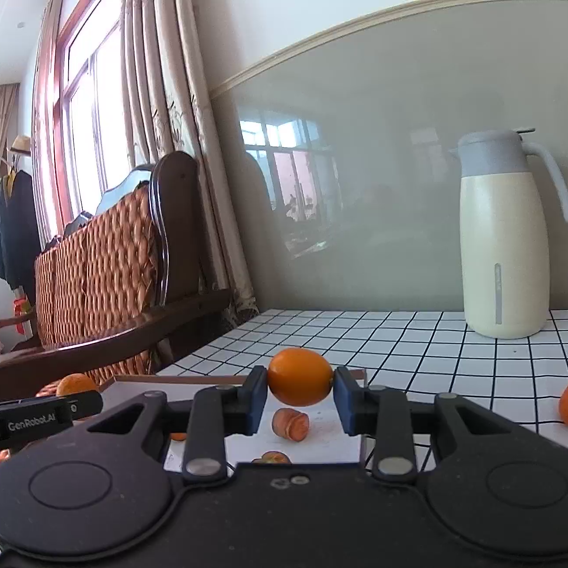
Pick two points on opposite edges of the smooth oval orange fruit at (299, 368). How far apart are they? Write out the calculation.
Actual size ~ 2.6 cm
Edges: (299, 348), (299, 406)
Size in the image = 406 - 348 = 58 px
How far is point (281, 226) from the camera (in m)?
0.698
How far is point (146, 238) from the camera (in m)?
0.659
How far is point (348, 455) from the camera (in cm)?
25.4
